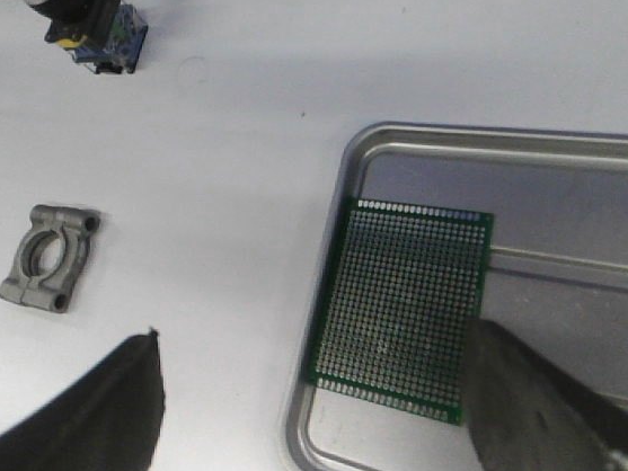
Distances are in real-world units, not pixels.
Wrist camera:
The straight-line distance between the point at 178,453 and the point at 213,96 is 17.4 cm.
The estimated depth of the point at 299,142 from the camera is 26.5 cm.
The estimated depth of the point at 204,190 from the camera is 27.5 cm.
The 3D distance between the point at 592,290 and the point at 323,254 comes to 10.1 cm.
